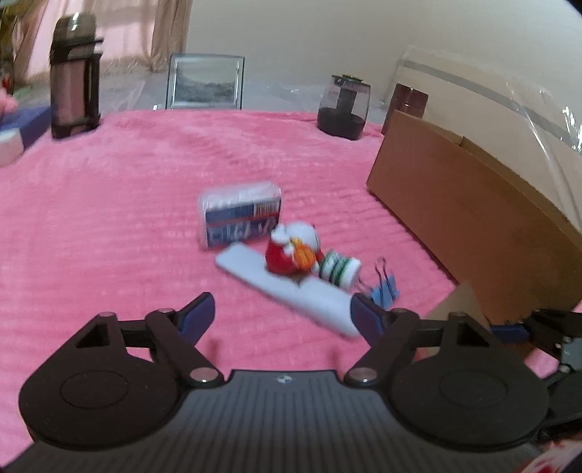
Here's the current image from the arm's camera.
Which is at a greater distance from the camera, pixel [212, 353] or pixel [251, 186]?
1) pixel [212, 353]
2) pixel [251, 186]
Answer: 2)
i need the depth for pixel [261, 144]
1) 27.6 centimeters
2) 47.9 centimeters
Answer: 2)
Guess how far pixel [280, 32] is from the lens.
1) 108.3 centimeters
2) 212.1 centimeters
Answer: 1)
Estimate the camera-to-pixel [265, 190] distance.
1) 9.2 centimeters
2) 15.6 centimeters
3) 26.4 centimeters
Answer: 3)
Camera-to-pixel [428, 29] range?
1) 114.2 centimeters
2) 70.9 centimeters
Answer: 1)
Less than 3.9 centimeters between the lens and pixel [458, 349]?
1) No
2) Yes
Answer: 1)
